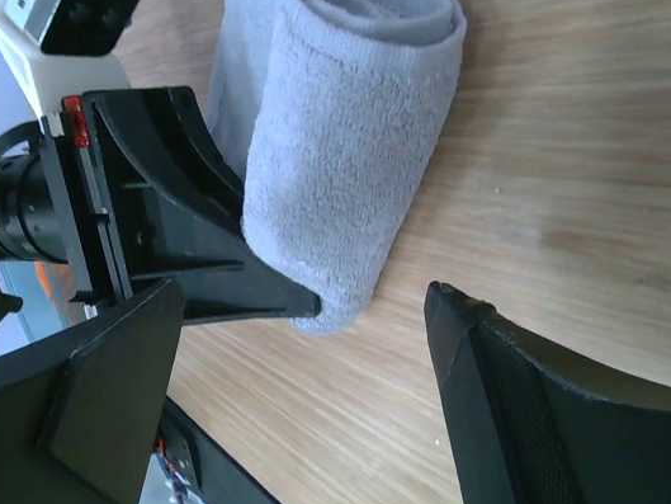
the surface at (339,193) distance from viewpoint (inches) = 6.5
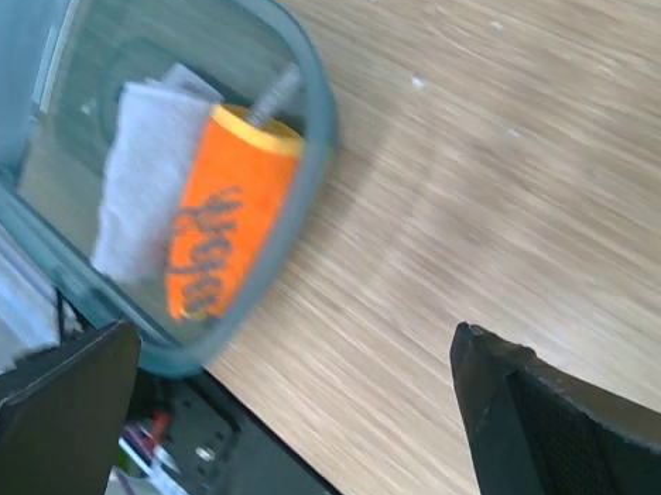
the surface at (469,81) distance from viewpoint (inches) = 12.8
